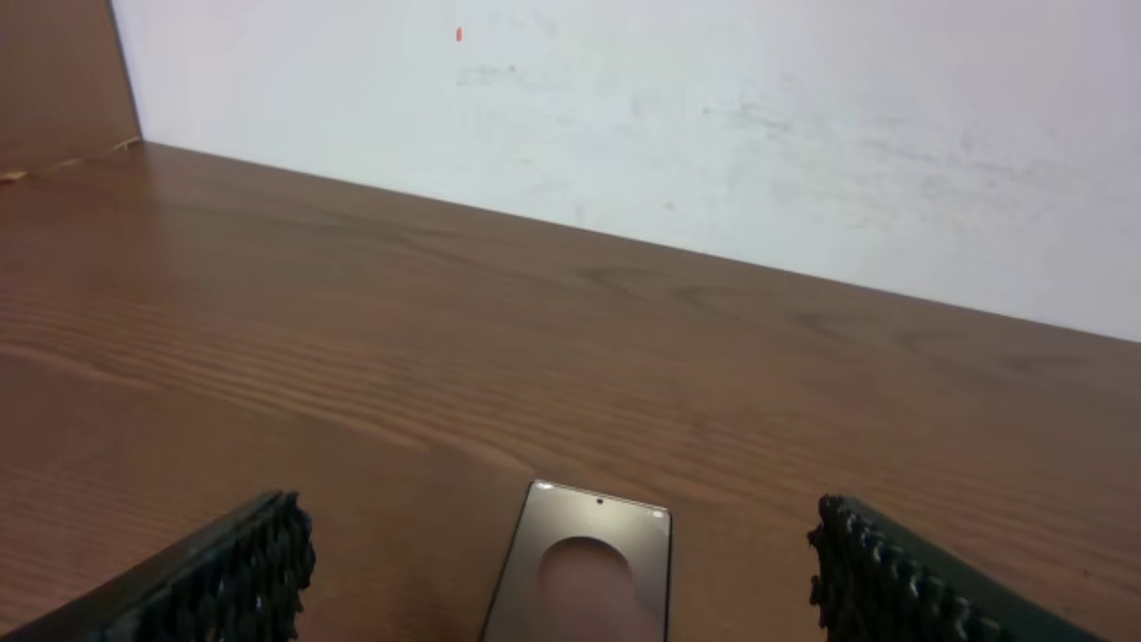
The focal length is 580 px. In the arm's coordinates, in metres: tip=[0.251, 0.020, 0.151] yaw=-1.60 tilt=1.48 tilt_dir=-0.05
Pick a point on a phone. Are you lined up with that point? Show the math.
Phone: at (583, 576)
Where the gripper would land if lowered straight down: below the picture
Offset right in the picture: about 0.033 m
Offset up in the picture: about 0.106 m
Picture right, in the arm's axes = (cos(yaw), sin(yaw)) = (cos(-1.60), sin(-1.60)) = (-0.029, -1.000)
Picture up, in the arm's axes = (-sin(yaw), cos(yaw)) = (1.000, -0.029)
Move = offset right * picture right + offset up * picture up = 0.033 * (-0.029, -1.000) + 0.106 * (1.000, -0.029) = (0.105, -0.036) m
Goal = tip + move = (0.251, 0.020) + (0.105, -0.036) = (0.356, -0.016) m
Distance to move = sqrt(0.105^2 + (-0.036)^2) = 0.111 m
Lined up (within 0.02 m)? 0.111 >= 0.02, so no
